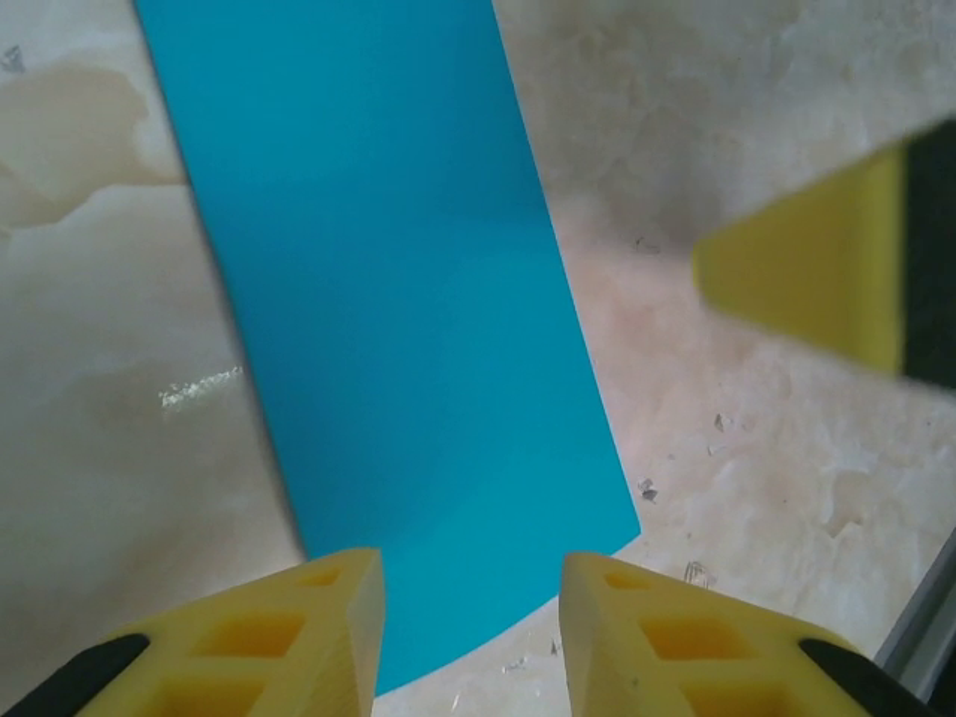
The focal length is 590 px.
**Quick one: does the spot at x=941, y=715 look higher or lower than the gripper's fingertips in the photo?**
In the photo, the spot at x=941, y=715 appears lower than the gripper's fingertips.

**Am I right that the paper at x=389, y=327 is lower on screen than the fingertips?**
No.

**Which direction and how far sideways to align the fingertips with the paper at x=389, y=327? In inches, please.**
Looks like 0.8 in left.

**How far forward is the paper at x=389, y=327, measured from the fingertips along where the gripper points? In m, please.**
Around 0.064 m to go.

